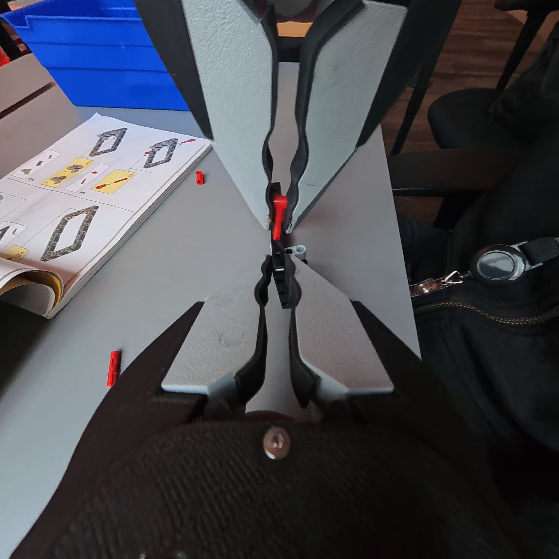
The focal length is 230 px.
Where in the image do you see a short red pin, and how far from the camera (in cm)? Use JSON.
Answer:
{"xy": [199, 177], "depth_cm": 27.1}

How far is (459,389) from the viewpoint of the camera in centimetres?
17.7

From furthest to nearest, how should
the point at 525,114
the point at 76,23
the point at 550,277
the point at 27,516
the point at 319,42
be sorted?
the point at 525,114 → the point at 76,23 → the point at 550,277 → the point at 27,516 → the point at 319,42

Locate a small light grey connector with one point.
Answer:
(297, 249)

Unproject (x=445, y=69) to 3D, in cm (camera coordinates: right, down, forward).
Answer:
(154.4, -195.3, 218.4)

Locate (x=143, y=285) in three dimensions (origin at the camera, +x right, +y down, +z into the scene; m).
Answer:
(-0.117, 0.005, 0.202)

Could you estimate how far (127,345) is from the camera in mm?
173

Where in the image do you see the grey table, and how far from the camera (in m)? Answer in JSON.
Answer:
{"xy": [169, 272], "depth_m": 0.208}

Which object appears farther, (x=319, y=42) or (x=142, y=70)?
(x=142, y=70)

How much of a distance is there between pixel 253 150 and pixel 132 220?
0.629ft

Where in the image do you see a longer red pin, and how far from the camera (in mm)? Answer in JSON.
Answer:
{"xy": [113, 368], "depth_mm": 160}

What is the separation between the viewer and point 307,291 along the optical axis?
10.0 cm

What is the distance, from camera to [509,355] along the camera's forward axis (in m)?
0.17

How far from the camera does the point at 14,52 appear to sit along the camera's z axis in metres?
1.57

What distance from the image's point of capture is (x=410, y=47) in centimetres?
7.4

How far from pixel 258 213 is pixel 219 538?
12.5cm

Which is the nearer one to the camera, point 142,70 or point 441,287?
point 441,287

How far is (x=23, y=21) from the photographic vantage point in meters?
0.31

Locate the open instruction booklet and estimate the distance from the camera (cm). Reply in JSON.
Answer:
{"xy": [90, 193], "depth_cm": 25.7}

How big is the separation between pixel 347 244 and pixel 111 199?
9.93 inches

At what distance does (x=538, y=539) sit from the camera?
0.12 m
